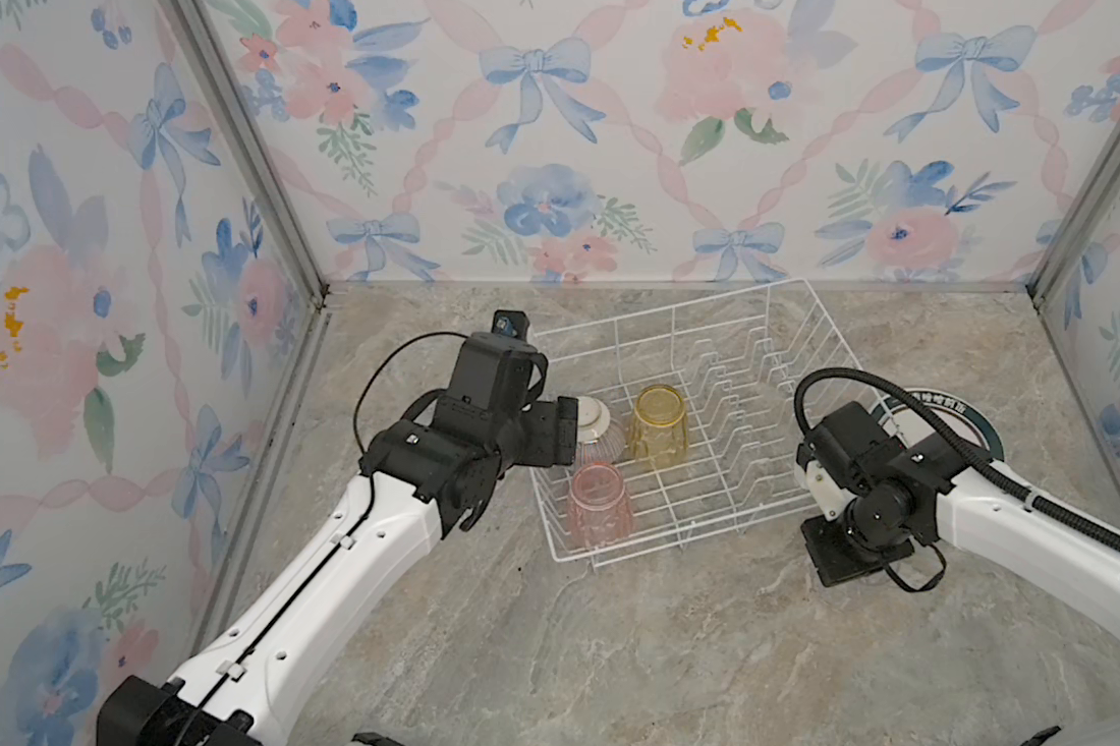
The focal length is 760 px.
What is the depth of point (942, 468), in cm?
60.4
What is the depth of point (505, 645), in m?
0.87
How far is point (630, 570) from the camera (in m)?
0.93
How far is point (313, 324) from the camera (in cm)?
123.5
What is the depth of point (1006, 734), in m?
0.82
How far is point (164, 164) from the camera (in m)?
0.89
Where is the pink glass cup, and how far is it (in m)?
(600, 512), 0.871 m
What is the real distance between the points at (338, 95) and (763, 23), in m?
0.56
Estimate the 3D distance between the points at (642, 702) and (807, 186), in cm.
73.9
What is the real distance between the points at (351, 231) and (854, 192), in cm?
77.0
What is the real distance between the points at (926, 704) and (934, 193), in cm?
70.5
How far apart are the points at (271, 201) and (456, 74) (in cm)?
34.4
